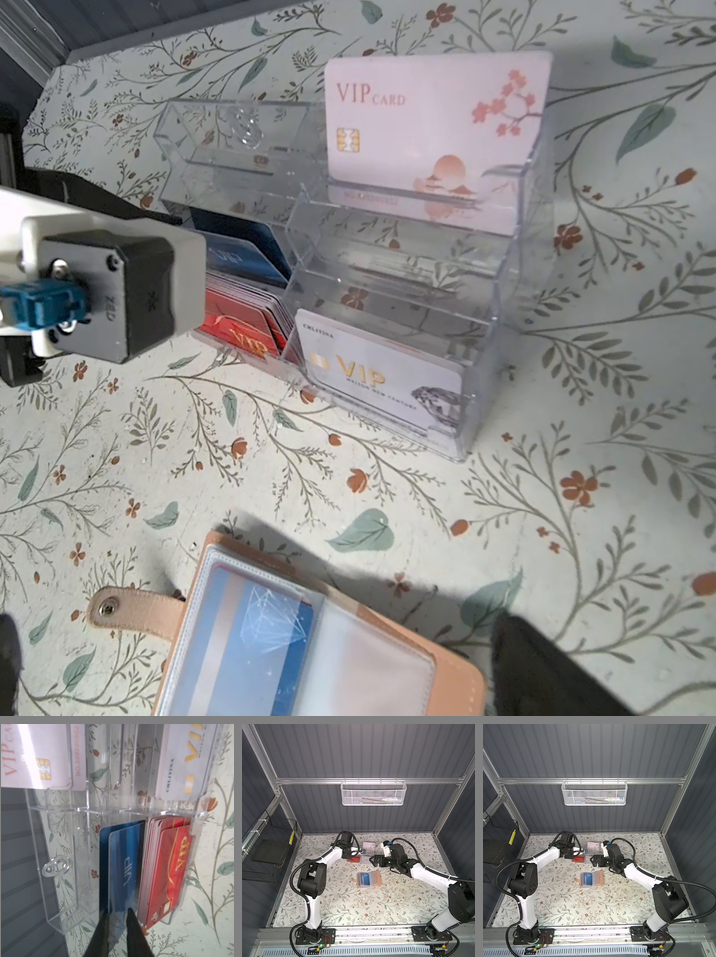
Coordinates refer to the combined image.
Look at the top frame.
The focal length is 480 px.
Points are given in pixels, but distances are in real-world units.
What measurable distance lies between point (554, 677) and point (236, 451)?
0.226m

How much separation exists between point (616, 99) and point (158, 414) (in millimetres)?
313

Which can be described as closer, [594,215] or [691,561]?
[691,561]

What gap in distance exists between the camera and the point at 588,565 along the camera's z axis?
0.216 metres

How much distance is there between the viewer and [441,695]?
0.189 metres

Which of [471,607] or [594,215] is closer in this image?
[471,607]

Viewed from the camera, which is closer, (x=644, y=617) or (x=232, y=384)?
(x=644, y=617)

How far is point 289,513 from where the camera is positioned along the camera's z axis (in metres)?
0.261

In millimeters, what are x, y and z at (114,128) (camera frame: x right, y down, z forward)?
(-248, -218, 450)

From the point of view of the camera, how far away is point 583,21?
0.994ft

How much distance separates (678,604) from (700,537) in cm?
2.5

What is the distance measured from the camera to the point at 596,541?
0.715ft

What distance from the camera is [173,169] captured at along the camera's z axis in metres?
0.268

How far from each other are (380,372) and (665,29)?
222 millimetres

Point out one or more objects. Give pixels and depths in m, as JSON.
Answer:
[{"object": "sleeved card", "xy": [241, 663], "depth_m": 0.219}]

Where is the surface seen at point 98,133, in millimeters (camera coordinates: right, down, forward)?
(-271, -220, 459)

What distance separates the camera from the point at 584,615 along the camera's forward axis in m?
0.210

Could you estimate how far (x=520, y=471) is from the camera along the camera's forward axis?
0.770ft
